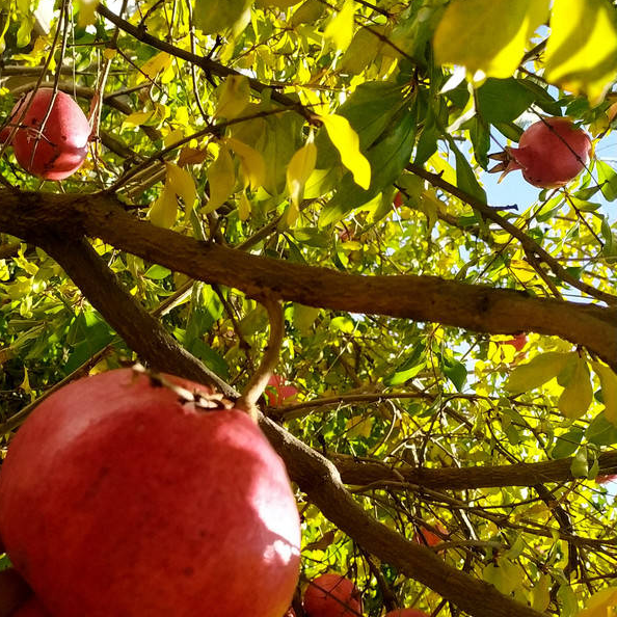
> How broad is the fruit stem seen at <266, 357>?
0.6 cm
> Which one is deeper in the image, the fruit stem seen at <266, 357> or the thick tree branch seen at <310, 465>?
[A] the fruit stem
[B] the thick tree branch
B
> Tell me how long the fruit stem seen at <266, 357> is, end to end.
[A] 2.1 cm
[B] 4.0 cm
B
